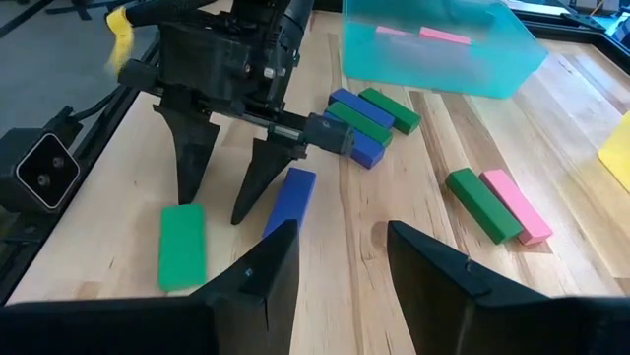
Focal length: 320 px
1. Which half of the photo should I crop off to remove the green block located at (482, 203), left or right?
right
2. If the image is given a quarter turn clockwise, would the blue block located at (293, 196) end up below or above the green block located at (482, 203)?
above
